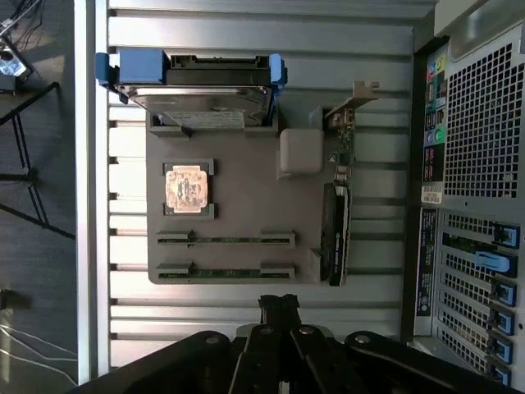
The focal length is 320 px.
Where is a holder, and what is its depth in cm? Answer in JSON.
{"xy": [210, 211], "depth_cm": 34.0}
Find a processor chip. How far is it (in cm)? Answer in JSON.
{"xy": [189, 189], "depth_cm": 33.6}
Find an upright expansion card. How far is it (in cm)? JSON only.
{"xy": [336, 222], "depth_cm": 28.1}
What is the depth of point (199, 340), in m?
0.097
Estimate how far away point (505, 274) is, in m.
0.223
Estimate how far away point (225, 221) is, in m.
0.351
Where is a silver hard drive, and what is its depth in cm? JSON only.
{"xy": [198, 98], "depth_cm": 21.5}
